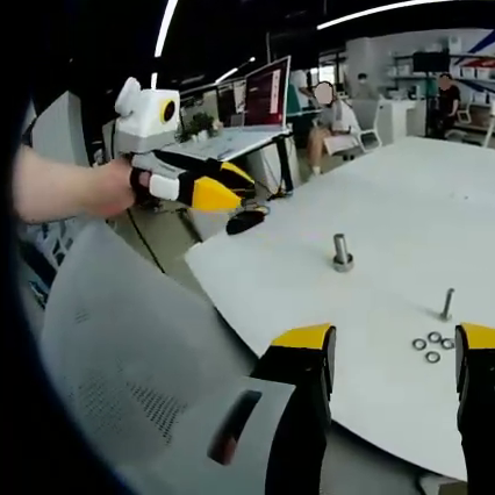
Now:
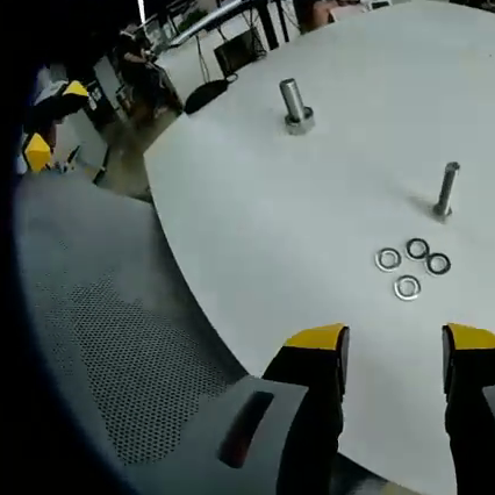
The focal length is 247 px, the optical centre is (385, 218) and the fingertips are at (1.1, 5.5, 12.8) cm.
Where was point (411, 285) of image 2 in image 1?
[435, 356]
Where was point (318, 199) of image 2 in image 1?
[367, 314]
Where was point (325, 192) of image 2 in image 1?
[371, 310]
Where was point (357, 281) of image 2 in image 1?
[402, 358]
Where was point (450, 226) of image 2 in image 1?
[451, 323]
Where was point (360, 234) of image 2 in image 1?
[394, 333]
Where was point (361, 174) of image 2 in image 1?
[393, 298]
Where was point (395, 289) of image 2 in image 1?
[425, 360]
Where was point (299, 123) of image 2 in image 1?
[343, 265]
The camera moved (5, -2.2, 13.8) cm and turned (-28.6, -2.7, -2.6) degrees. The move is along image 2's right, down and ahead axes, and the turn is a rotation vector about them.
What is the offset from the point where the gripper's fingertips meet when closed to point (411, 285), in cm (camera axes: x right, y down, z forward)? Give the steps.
Match in image 1: (435, 356)
Lens distortion: too large to triangulate
Depth ≈ 17.1 cm
Right of the camera ≈ 1.9 cm
Down from the camera ≈ 4.8 cm
From the fingertips = (right, down, depth) − fingertips = (1.9, 4.8, 17.1) − (1.1, 5.5, 12.8) = (0.8, -0.7, 4.3) cm
Between the fingers? no
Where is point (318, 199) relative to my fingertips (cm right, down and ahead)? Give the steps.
Match in image 1: (367, 314)
Lens distortion: small
With the camera's turn undone = (367, 314) rotated by (28.6, 2.7, 2.6) degrees = (378, 185)
Parallax in x = 378 − 318 = 60 px
Pixels from centre = 378 − 385 = -7 px
Depth = (focal length × move right − pixels from centre × move ahead) ÷ parallax = (247 × 5 − (-7) × 13.8) ÷ 60 = (1235 − (-96.6)) ÷ 60 = 1331.6 ÷ 60 = 22.2 cm
Right of the camera ≈ -6.2 cm
Down from the camera ≈ -1.8 cm
From the fingertips = (right, down, depth) − fingertips = (-6.2, -1.8, 22.2) − (1.1, 5.5, 12.8) = (-7.3, -7.3, 9.4) cm
Between the fingers? no
